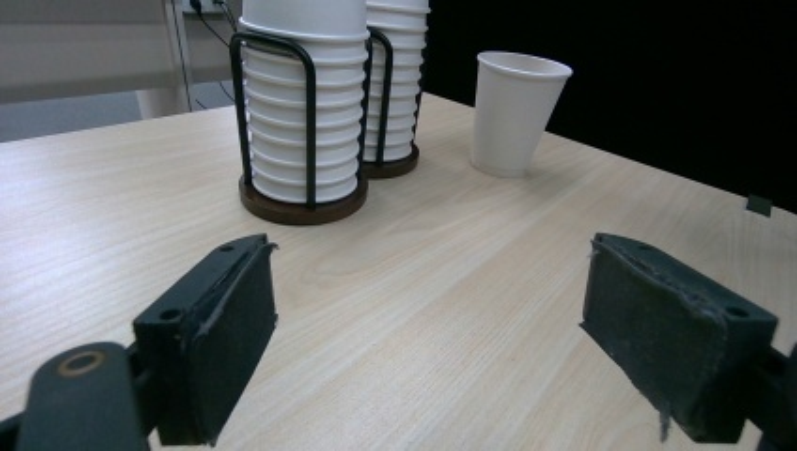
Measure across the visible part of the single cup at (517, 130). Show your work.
True size ≈ 12.6 cm
Opposite edges: (512, 178), (526, 54)
Size in pixels = √((526 - 512)² + (178 - 54)²) = 125 px
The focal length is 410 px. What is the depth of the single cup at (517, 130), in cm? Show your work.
Depth = focal length × true size / size in pixels = 410 × 12.6 / 125 = 41.3 cm
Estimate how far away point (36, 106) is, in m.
1.090
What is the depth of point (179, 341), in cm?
6.3
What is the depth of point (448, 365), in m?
0.214
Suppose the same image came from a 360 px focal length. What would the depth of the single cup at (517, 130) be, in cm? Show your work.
Depth = focal length × true size / size in pixels = 360 × 12.6 / 125 = 36.3 cm
